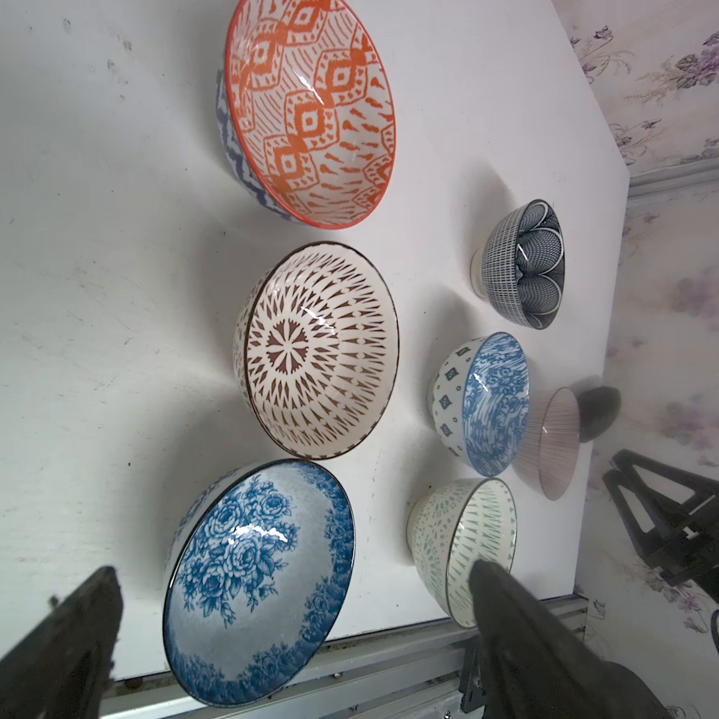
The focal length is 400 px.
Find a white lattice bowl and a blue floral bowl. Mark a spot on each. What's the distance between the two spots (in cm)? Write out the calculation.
White lattice bowl: pixel (450, 522), depth ≈ 31.8 cm
Blue floral bowl: pixel (262, 540), depth ≈ 26.1 cm
Difference across the image ≈ 14.3 cm
Depth difference = 31.8 − 26.1 = 5.7 cm
Total distance = √(difference across the image² + depth difference²) = √(14.3² + 5.7²) = 15.4 cm
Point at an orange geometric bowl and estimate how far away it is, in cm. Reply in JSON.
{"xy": [306, 118], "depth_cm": 26.2}
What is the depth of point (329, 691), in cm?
32.1
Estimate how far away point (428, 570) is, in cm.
32.8
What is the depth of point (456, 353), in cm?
34.5
